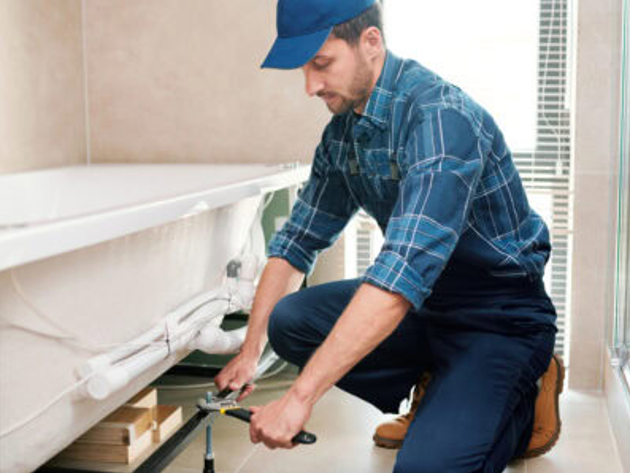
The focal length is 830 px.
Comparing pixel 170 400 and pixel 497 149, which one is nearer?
pixel 497 149

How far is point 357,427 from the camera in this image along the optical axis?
7.57ft

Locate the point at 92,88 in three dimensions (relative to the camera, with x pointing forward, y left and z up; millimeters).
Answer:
(3099, 827, 553)

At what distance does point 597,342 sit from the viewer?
8.86 ft

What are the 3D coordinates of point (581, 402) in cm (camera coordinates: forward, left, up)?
(259, -84, -52)

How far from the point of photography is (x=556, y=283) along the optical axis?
2.90 metres

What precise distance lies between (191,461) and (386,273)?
3.21 ft

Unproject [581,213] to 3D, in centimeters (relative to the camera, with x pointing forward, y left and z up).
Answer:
(266, -86, 7)

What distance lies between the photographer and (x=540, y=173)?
2812 mm

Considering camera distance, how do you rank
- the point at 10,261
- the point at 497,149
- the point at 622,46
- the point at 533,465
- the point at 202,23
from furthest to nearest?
1. the point at 202,23
2. the point at 622,46
3. the point at 533,465
4. the point at 497,149
5. the point at 10,261

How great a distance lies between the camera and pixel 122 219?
1487 mm

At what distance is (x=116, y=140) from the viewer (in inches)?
122

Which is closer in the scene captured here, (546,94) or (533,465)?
(533,465)

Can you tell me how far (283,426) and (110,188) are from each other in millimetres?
1215

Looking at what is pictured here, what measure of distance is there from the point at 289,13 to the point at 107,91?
1.71m

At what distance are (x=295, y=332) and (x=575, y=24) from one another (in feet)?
4.87

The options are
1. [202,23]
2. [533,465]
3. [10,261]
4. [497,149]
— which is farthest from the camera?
[202,23]

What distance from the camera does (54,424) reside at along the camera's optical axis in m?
1.42

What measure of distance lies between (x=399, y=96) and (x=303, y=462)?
961 mm

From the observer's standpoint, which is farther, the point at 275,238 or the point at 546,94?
the point at 546,94

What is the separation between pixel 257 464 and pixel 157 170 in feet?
3.61

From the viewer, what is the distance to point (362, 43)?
5.30 feet

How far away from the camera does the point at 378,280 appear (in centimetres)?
135
